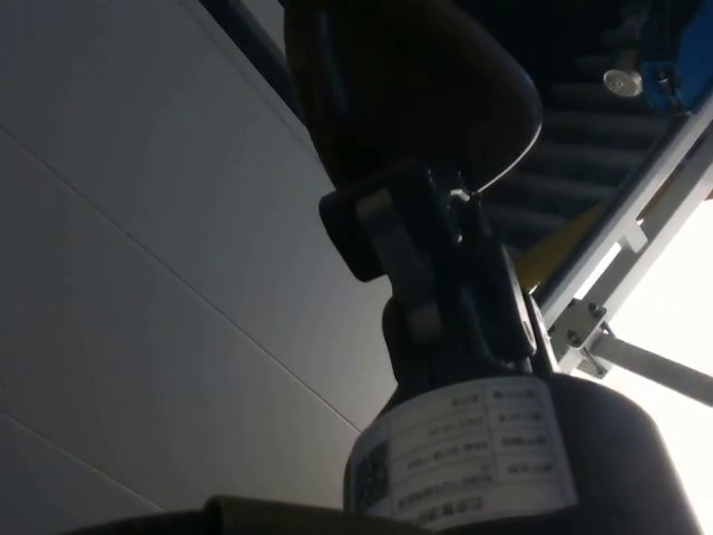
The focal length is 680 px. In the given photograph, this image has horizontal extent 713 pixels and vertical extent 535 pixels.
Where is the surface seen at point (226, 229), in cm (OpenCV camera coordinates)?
(-27.0, -10.4, 138.4)

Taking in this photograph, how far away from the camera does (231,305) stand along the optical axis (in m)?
1.45

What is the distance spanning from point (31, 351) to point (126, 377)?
7.40 inches

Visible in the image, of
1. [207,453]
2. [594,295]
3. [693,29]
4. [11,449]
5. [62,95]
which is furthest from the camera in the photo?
[594,295]

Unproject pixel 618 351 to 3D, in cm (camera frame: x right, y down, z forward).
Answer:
(82.9, 22.9, 217.5)

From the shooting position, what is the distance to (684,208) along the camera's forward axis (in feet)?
7.38

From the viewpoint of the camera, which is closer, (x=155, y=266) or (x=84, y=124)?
(x=84, y=124)

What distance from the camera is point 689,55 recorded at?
205.1cm

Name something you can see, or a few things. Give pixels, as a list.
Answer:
- cup (412, 89)

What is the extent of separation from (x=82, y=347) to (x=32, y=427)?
0.18 metres

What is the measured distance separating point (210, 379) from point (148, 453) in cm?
19.9

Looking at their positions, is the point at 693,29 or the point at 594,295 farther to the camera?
the point at 594,295

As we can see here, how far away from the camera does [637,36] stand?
7.364 feet

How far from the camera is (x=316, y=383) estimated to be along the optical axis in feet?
5.36

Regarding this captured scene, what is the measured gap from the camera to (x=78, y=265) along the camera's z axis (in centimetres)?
126.4

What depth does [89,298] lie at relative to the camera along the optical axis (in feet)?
4.25

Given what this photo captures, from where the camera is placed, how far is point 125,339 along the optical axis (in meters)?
1.35

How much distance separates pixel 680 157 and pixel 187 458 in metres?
1.75
